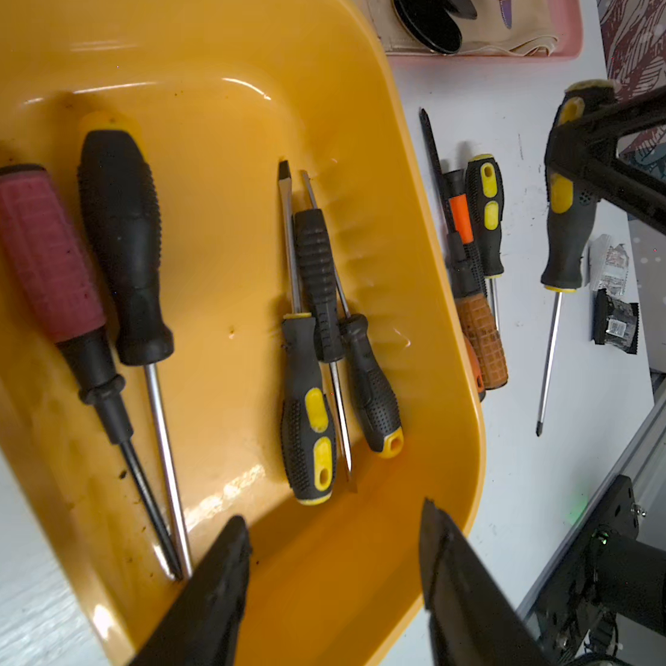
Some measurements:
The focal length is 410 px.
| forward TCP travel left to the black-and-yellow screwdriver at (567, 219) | 9.3 centimetres |
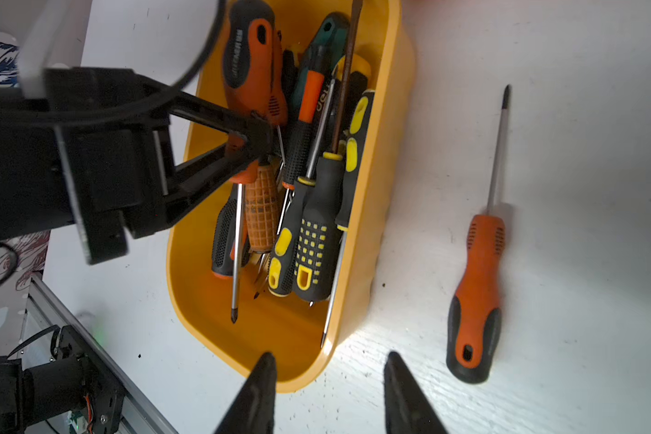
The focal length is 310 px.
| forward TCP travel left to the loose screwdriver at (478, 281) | 6.6 centimetres |
